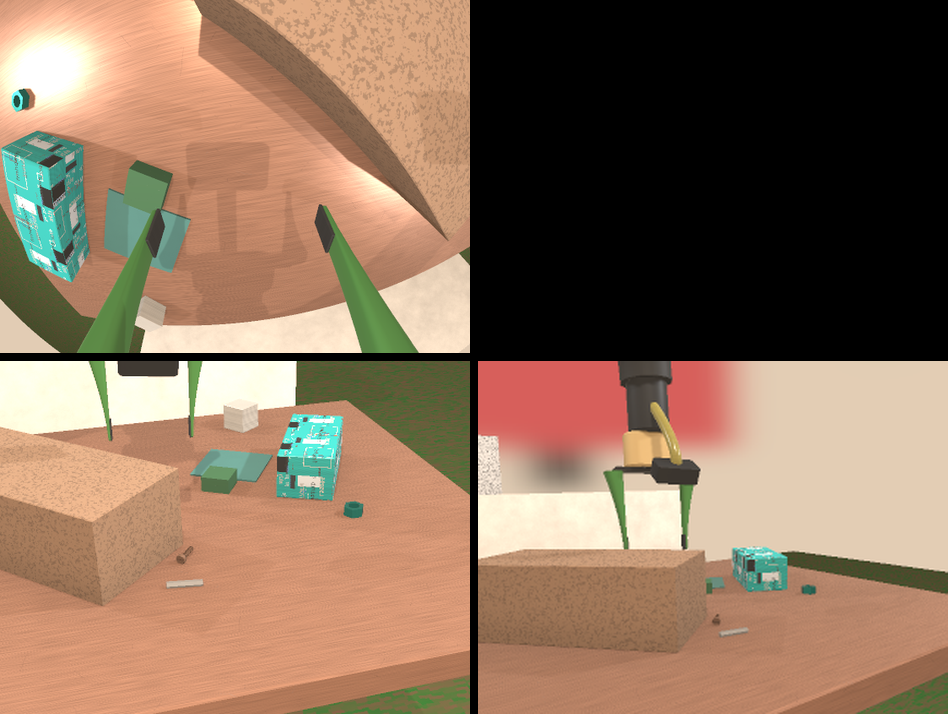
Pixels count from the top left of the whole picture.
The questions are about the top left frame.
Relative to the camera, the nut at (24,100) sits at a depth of 14.0 centimeters.
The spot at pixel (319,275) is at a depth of 24.7 centimeters.
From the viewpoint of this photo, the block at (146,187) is 16.9 centimeters away.
